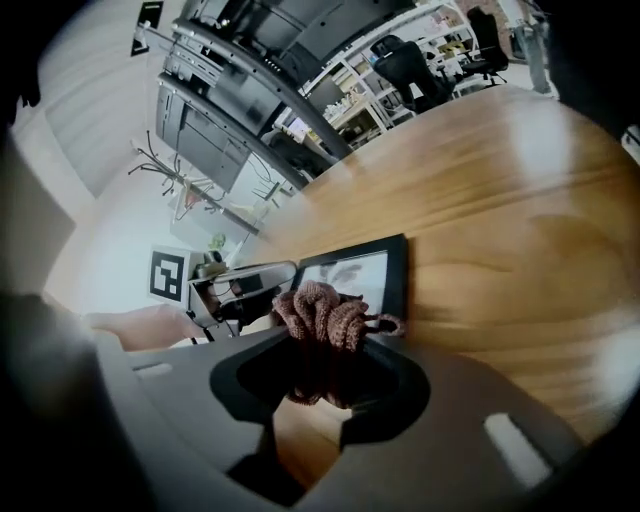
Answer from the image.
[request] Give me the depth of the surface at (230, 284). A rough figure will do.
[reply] 0.16 m
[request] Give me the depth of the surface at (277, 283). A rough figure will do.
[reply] 0.19 m
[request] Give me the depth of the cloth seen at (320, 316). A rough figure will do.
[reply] 0.09 m
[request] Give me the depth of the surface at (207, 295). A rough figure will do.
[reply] 0.15 m
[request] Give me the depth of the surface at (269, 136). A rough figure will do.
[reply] 1.04 m
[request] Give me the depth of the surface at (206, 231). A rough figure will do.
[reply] 1.19 m
